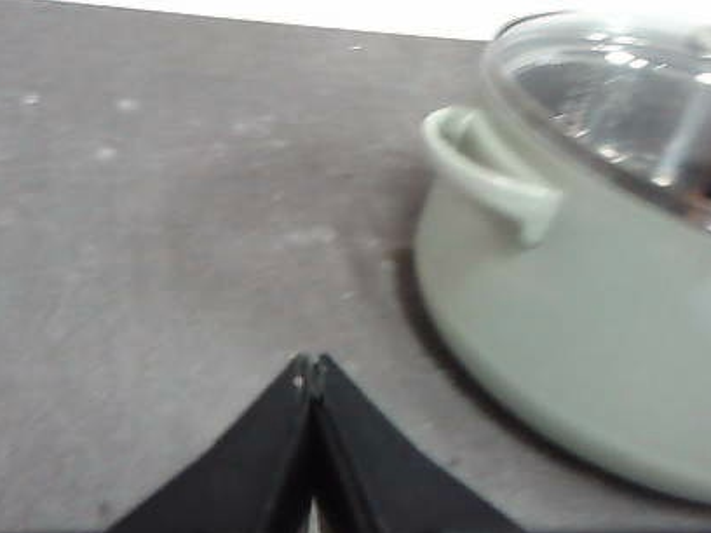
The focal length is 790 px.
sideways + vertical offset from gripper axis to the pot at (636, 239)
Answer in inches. right 4.6, down 1.4
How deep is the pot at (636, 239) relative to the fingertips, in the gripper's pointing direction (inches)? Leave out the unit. 6.0
